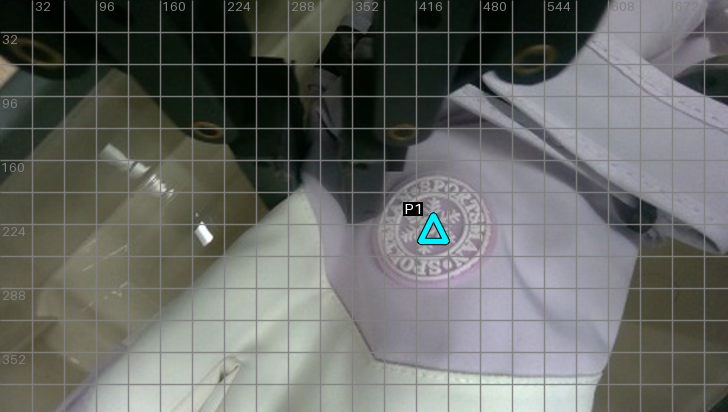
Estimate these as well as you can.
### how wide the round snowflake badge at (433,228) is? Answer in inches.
0.9 inches

